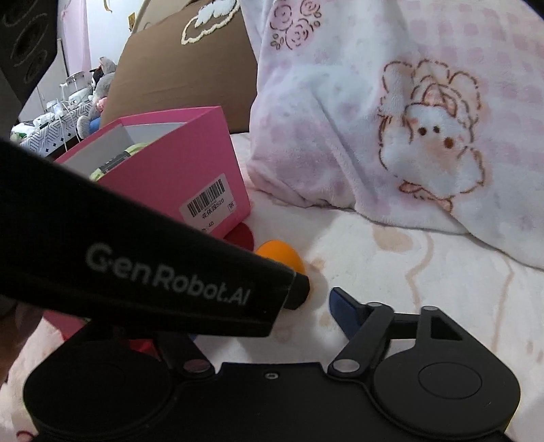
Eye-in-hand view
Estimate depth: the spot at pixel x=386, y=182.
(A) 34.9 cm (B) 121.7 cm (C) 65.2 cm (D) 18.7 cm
D
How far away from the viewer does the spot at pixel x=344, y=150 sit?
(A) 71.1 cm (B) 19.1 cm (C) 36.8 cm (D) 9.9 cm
B
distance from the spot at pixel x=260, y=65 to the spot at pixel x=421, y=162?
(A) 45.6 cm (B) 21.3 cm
B
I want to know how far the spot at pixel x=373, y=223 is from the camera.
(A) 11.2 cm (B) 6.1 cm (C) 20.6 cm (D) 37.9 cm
C
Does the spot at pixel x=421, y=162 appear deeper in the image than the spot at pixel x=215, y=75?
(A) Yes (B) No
B
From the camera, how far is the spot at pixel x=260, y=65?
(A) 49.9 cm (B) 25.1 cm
B
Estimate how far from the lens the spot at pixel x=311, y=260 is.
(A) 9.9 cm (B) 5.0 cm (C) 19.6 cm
C
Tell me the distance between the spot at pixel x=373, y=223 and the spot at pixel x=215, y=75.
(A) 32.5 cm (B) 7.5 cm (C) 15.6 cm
A
